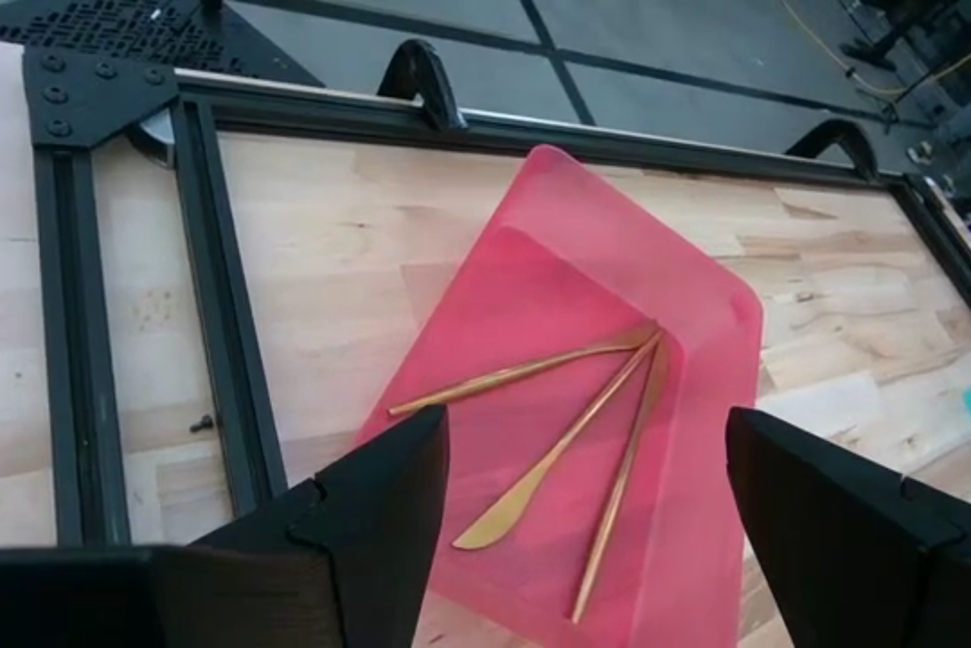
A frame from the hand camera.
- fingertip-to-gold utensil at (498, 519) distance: 19.7 cm
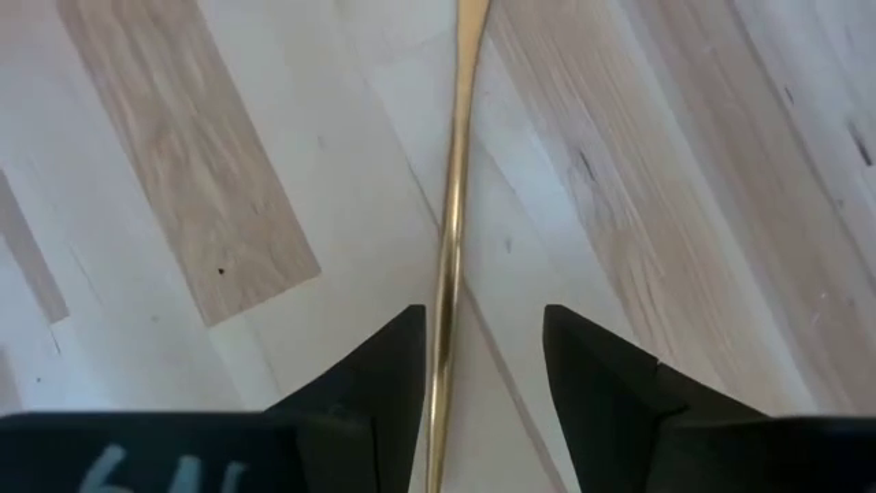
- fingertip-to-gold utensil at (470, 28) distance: 9.5 cm
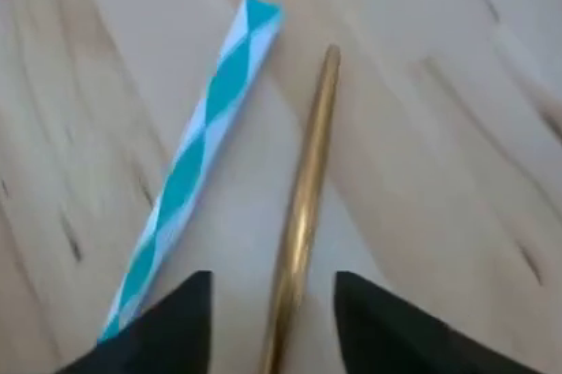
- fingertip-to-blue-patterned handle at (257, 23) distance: 9.6 cm
